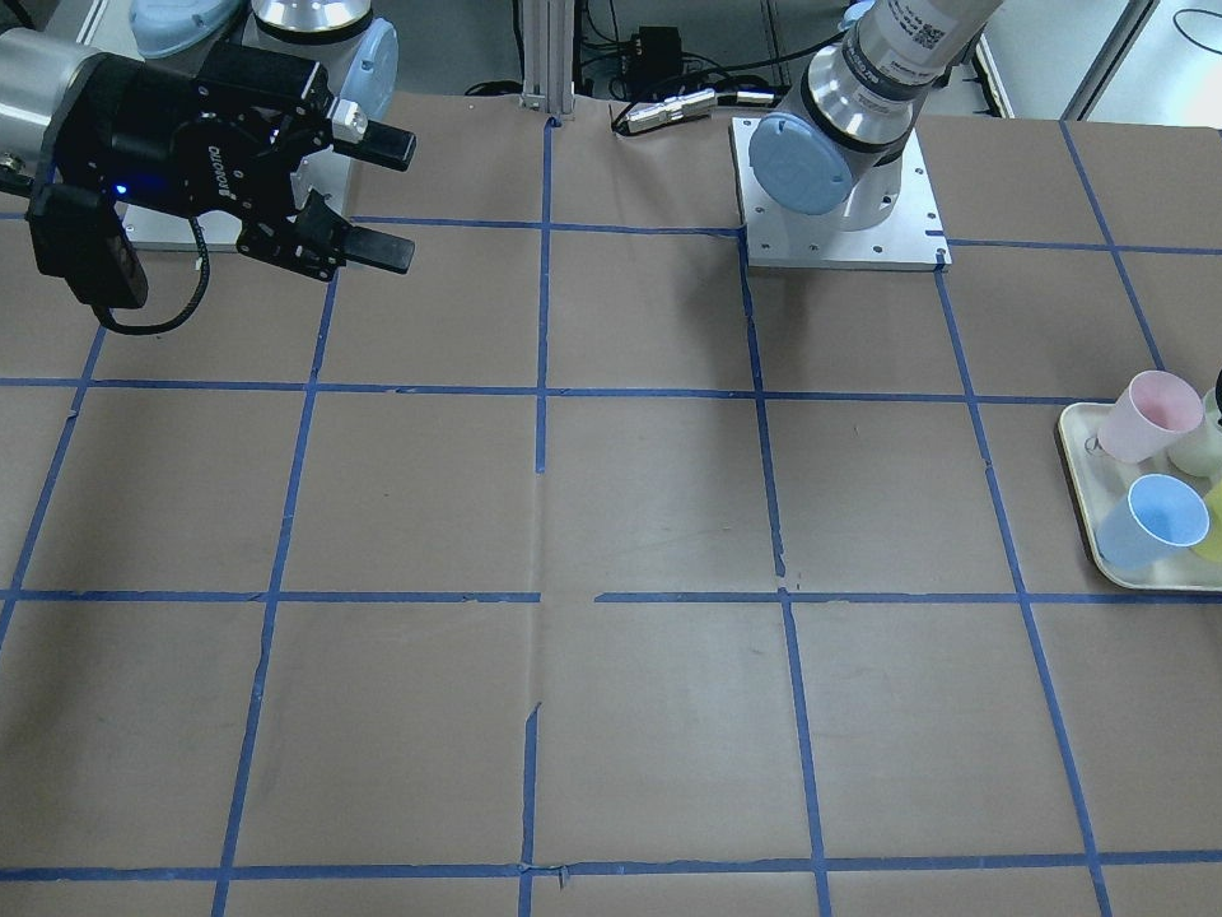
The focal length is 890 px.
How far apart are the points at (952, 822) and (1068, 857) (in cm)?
9.9
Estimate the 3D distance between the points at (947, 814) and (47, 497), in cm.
89.9
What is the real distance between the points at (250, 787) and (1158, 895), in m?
0.771
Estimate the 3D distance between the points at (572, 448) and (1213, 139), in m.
1.011
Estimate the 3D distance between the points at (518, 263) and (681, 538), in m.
0.395
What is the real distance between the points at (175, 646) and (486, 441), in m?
0.353
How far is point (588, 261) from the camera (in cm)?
107.0
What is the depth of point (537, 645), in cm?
82.8
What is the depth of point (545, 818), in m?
0.753
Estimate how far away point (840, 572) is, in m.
0.879
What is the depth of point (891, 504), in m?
0.919
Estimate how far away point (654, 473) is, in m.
0.927
